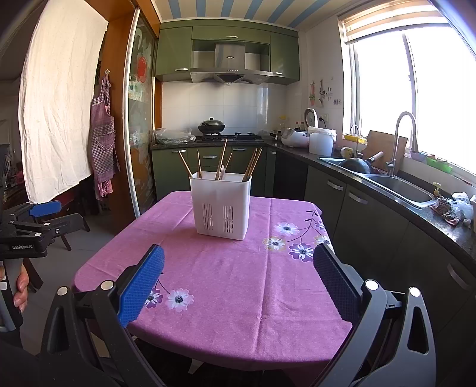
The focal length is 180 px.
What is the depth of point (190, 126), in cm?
224.0
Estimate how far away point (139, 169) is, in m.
1.506
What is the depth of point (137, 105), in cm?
135.9
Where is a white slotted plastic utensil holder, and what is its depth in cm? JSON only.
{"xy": [220, 202], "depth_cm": 42.5}
